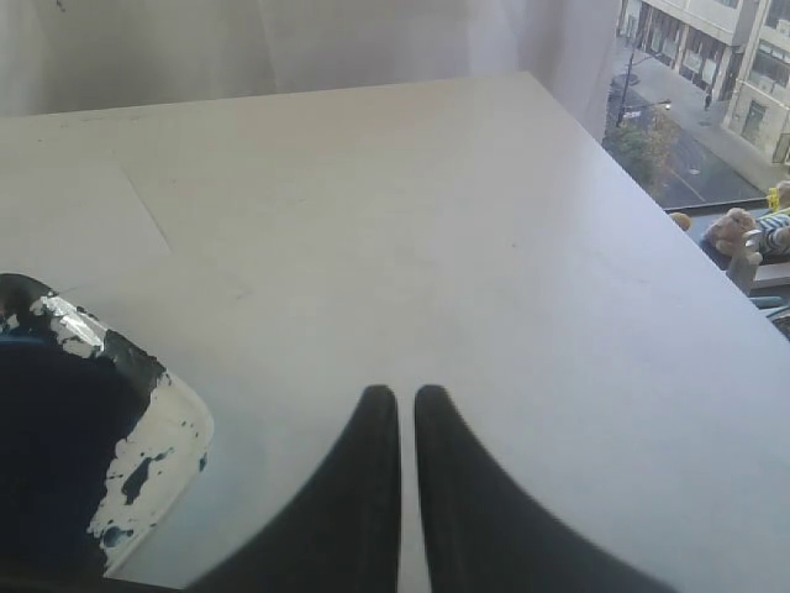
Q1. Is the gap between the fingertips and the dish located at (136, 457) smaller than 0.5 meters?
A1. yes

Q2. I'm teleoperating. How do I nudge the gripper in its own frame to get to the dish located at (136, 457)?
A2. left by 0.127 meters, down by 0.119 meters, forward by 0.152 meters

